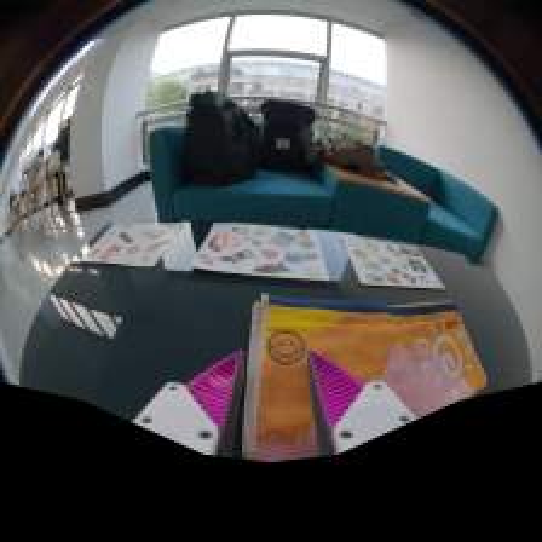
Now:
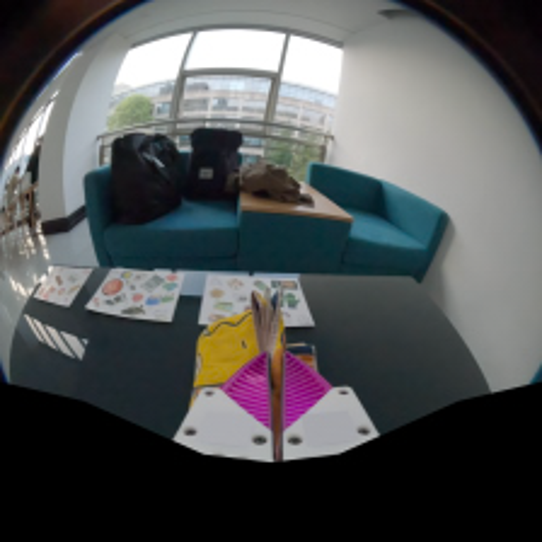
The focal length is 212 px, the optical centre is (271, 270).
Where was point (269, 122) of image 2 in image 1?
[322, 103]
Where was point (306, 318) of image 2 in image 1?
[437, 282]
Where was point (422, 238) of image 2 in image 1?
[478, 228]
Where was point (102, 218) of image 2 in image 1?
[173, 179]
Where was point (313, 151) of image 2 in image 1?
[366, 135]
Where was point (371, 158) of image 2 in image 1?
[426, 147]
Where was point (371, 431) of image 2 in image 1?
on the gripper
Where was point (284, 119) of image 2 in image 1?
[336, 102]
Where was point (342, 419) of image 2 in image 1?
on the gripper
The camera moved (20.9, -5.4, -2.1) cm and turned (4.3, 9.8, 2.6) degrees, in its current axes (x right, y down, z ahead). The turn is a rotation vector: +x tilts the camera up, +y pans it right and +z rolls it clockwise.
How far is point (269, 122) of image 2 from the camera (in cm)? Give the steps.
Match in image 1: (322, 103)
Lens distortion: too large to triangulate
Depth ≈ 220.1 cm
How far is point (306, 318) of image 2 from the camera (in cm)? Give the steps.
Match in image 1: (437, 282)
Lens distortion: too large to triangulate
Depth ≈ 39.5 cm
